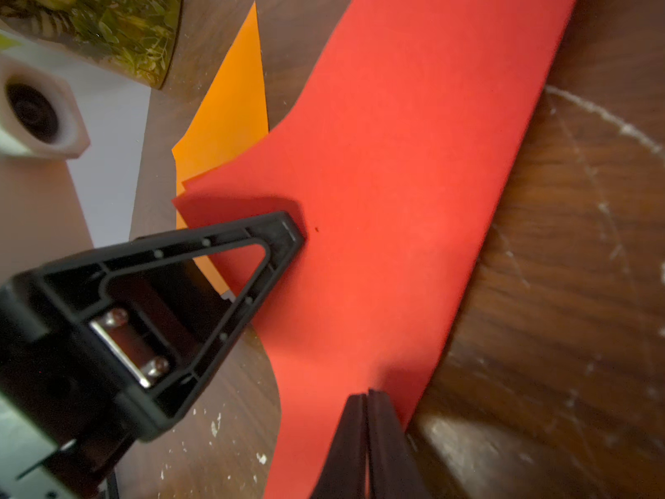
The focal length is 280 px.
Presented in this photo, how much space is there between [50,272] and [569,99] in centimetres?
15.5

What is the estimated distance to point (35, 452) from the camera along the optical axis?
8.7 cm

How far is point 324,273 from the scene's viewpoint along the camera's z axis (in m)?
0.112

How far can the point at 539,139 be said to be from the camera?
6.7 centimetres

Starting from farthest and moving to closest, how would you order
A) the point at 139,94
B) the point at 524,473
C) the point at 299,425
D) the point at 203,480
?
the point at 139,94 > the point at 203,480 > the point at 299,425 > the point at 524,473

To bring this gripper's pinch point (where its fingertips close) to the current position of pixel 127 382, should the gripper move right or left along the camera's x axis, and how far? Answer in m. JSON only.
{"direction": "left", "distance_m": 0.077}

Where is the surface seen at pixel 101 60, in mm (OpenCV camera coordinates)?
(-299, -229, 392)

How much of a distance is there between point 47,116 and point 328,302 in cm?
13.8

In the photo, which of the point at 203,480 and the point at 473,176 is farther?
the point at 203,480

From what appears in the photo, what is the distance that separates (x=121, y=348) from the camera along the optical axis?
10.0 centimetres

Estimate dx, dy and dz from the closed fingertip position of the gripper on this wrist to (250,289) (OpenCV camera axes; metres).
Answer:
(-0.041, -0.036, 0.021)

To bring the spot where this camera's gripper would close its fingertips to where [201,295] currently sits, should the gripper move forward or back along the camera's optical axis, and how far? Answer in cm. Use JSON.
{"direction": "forward", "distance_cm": 4.9}

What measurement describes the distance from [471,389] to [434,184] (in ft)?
0.183

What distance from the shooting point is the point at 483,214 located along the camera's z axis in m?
0.073

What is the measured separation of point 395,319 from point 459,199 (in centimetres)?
4.0

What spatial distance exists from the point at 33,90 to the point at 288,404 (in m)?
0.162

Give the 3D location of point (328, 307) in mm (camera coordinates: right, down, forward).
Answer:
(-1, 21, 111)

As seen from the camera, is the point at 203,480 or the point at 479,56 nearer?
the point at 479,56

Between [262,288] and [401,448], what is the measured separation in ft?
0.239

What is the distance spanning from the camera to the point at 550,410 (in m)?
0.062

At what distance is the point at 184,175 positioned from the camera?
28.4 cm

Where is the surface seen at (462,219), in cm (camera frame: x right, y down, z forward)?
(3.7, -0.8, 7.6)

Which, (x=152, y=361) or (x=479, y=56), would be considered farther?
(x=152, y=361)

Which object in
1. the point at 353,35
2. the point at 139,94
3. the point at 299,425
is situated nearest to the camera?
the point at 353,35

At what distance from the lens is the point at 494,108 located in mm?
71

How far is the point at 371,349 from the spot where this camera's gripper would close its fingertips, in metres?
0.019

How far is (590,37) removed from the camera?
62 millimetres
